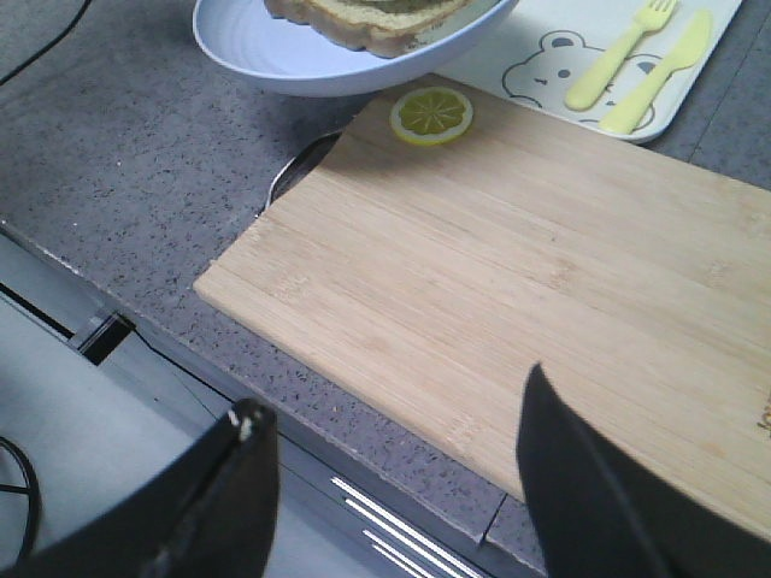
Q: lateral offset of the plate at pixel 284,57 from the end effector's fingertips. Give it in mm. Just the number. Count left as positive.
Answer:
73
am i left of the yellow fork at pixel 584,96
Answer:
yes
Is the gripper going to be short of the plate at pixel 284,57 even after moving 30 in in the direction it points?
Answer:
no
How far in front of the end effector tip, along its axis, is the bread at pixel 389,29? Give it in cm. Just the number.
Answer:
30.9
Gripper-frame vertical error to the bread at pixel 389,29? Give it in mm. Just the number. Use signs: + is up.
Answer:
84
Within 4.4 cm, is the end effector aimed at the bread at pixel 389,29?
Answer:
no
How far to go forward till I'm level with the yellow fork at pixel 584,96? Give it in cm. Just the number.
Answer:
35.6
